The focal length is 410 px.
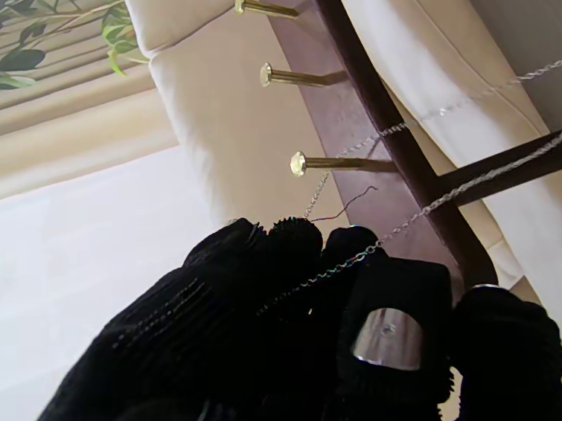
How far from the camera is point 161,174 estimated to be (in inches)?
14.66

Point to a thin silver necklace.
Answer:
(518, 78)

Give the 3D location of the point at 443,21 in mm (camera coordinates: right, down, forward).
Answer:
(155, -181, 402)

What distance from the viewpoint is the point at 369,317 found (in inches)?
2.90

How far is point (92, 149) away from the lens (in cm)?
38.2

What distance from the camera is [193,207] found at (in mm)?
361

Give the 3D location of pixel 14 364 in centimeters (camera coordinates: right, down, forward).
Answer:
(-21.8, 12.5, 31.9)

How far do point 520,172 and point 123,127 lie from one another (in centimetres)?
34.8

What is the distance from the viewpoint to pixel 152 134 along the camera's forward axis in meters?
0.390

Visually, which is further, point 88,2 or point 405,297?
point 88,2

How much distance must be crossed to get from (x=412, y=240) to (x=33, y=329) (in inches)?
12.93

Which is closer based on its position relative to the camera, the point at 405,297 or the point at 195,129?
the point at 405,297

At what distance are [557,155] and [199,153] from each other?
286 millimetres

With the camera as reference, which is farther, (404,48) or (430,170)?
(404,48)

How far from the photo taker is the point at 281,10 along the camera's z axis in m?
0.201

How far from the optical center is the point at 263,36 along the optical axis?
0.440 meters

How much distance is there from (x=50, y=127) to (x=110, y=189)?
0.101m

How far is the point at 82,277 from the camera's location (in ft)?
1.122
